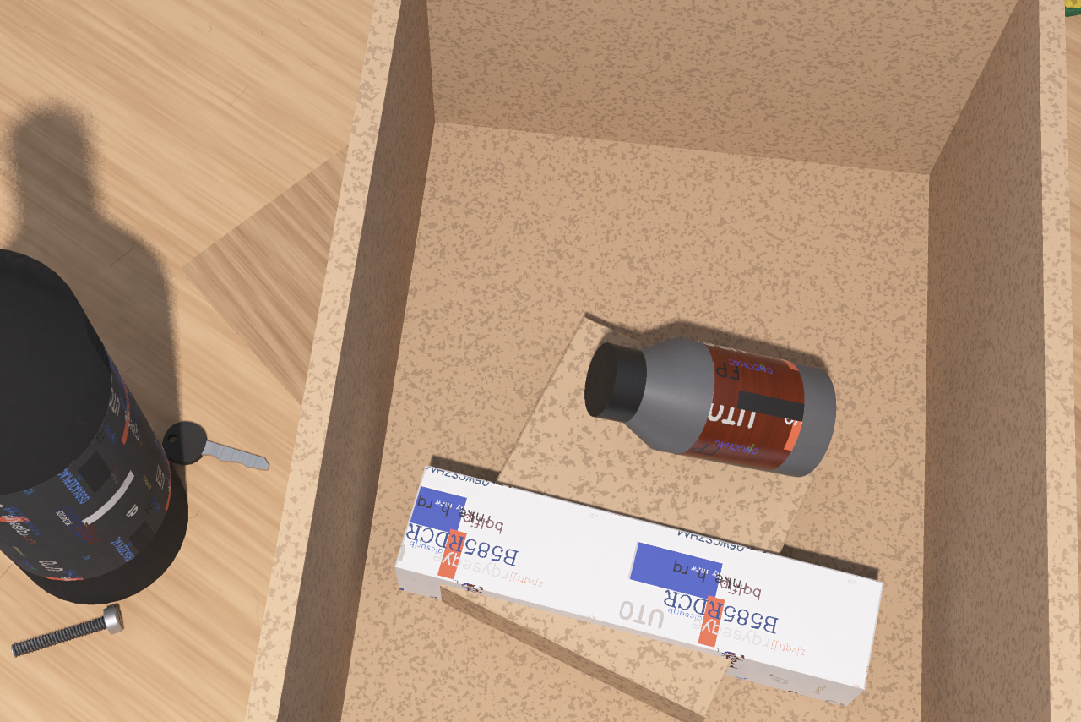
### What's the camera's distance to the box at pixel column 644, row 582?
approximately 64.3 cm

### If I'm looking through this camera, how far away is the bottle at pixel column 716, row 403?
approximately 61.8 cm

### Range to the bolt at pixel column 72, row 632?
approximately 66.3 cm

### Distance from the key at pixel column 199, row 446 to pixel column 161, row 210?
approximately 12.3 cm

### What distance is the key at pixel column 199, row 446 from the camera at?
approximately 70.1 cm

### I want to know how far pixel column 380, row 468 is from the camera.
approximately 69.9 cm

